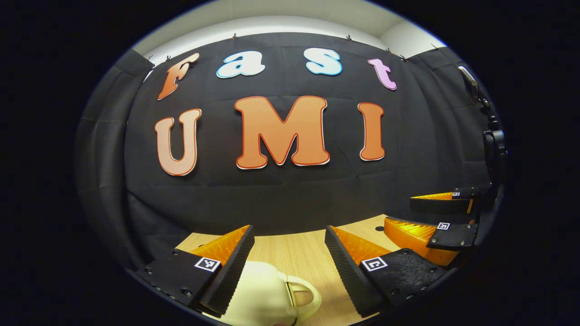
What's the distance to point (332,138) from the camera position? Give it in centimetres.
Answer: about 61.3 centimetres
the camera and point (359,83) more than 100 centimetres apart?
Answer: no
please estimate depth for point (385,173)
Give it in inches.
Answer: about 26.8 inches
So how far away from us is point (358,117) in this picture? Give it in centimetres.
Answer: about 61.7 centimetres
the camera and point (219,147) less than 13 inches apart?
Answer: no
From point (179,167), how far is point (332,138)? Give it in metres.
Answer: about 0.729 metres
